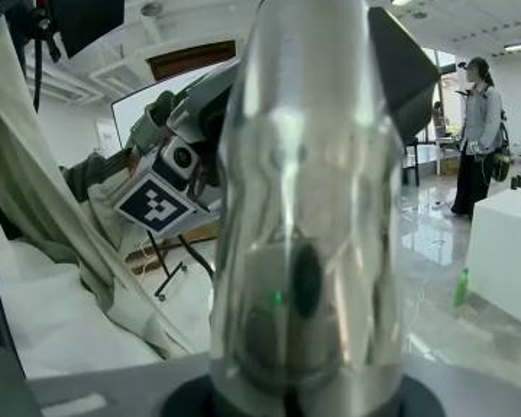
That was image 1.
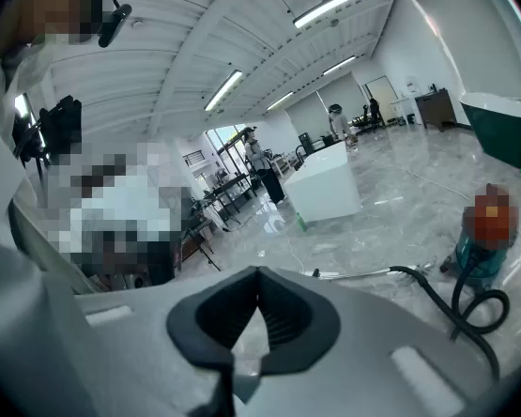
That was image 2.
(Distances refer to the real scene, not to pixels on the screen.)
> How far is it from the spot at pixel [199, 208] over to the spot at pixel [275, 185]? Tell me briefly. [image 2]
Roughly 1432 mm in a straight line.
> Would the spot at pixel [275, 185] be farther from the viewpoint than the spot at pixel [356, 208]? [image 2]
Yes
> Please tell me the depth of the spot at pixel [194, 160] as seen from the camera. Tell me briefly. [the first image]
Maybe 190 mm.
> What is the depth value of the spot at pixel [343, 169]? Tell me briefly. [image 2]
1169 mm or so.
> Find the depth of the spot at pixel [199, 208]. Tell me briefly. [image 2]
Estimated at 2212 mm.
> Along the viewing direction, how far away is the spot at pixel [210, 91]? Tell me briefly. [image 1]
178 mm or so.
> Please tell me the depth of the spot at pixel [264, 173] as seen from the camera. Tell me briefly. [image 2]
Maybe 2571 mm.
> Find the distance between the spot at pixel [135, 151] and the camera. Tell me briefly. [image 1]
Maybe 204 mm.
